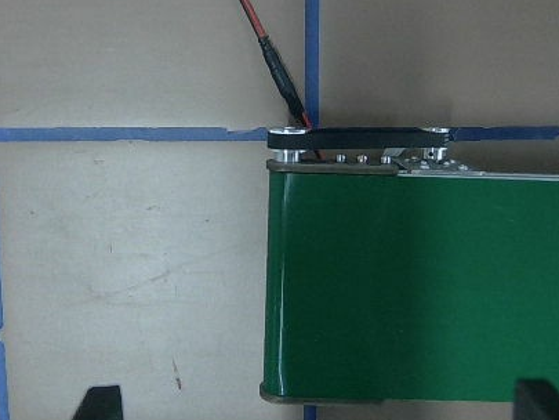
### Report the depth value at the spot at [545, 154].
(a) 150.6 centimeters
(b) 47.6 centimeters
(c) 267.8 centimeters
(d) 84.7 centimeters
(b)

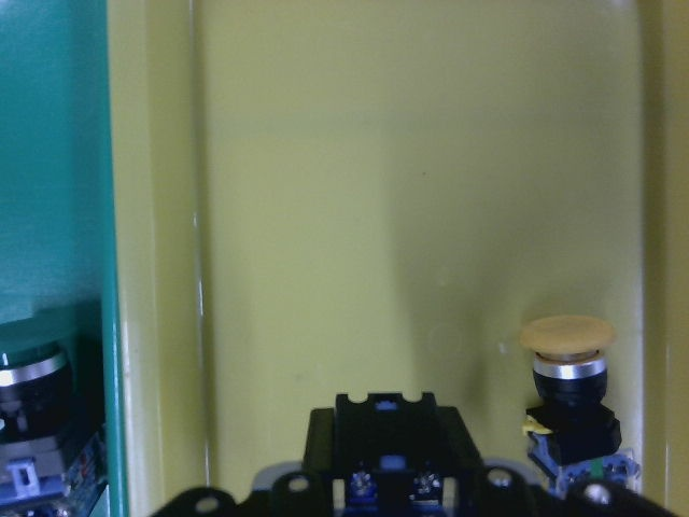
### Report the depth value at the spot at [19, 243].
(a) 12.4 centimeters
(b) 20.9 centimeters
(b)

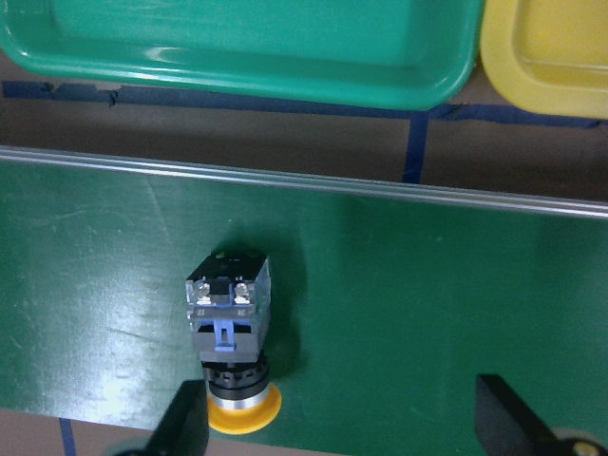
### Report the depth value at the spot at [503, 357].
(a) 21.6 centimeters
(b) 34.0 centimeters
(a)

